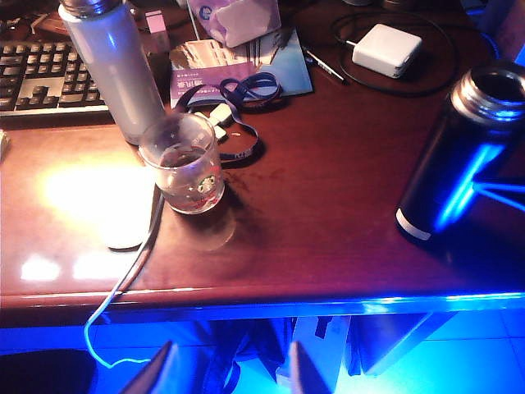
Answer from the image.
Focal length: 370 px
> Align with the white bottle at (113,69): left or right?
left
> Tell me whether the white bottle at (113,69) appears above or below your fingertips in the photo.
above
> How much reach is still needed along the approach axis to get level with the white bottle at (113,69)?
358 millimetres
